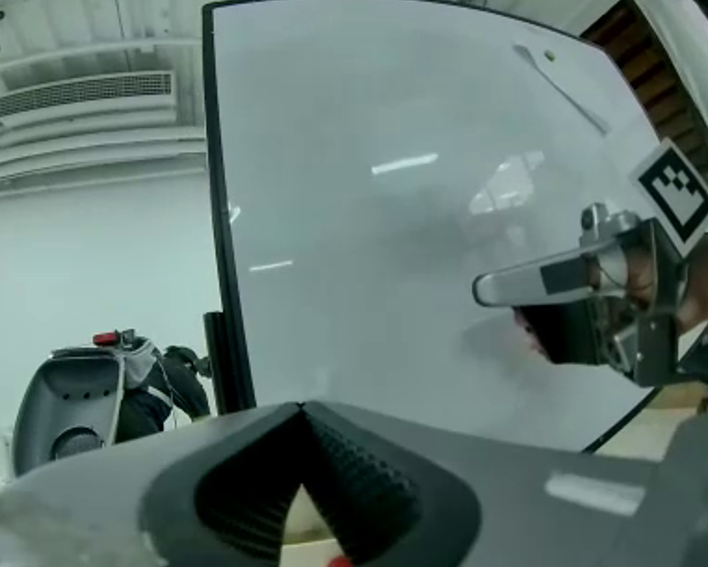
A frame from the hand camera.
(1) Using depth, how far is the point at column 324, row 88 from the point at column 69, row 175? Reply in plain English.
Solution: Around 262.5 cm.
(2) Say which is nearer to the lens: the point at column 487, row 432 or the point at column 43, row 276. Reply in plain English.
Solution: That would be the point at column 487, row 432.
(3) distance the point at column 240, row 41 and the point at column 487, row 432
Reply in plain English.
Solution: Around 66.5 cm, point to point.
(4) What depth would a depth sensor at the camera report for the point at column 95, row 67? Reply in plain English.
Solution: Roughly 99.6 cm from the viewpoint.
